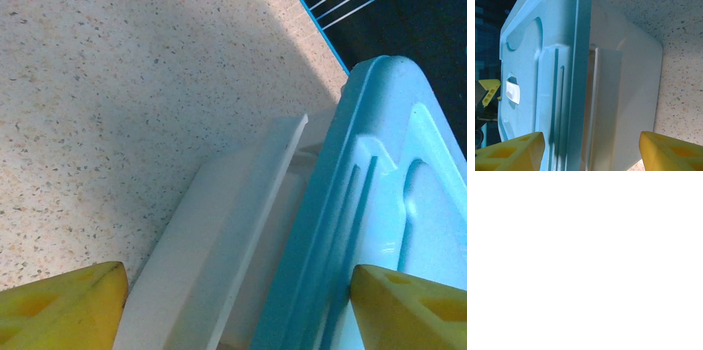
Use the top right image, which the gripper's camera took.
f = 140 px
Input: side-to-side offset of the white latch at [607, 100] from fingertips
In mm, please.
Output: Close to 14 millimeters to the right.
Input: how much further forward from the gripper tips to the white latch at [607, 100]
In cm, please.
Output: About 3.9 centimeters along the axis.
